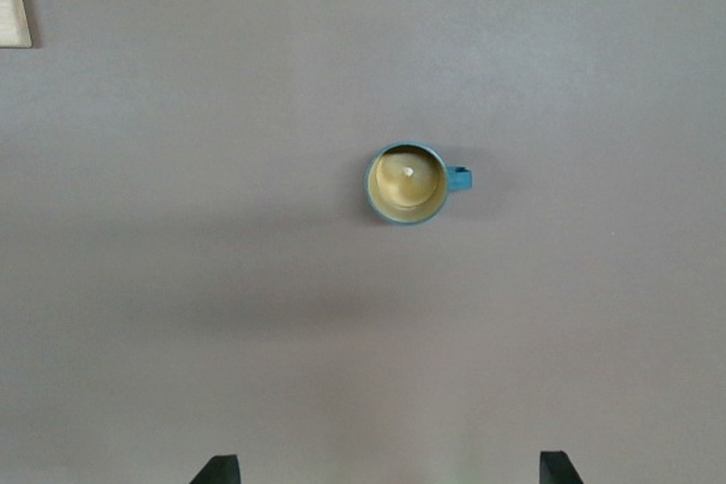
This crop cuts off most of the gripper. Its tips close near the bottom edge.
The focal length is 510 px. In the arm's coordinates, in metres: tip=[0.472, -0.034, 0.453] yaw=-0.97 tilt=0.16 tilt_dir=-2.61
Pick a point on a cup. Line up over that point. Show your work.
Cup: pixel (409, 183)
Going straight down, the gripper lands at: (415, 223)
Error right in the picture ~ -0.005 m
Error up in the picture ~ 0.049 m
Picture right, in the arm's axes = (cos(yaw), sin(yaw)) = (cos(-0.97), sin(-0.97)) = (0.565, -0.825)
Picture up, in the arm's axes = (-sin(yaw), cos(yaw)) = (0.825, 0.565)
Move = error right * picture right + error up * picture up = -0.005 * (0.565, -0.825) + 0.049 * (0.825, 0.565) = (0.038, 0.032) m
New position = tip + move = (0.472, -0.034) + (0.038, 0.032) = (0.510, -0.002) m
Distance to move = sqrt(0.038**2 + 0.032**2) = 0.050 m
Already lined up (within 0.02 m)? 0.050 >= 0.02, so no
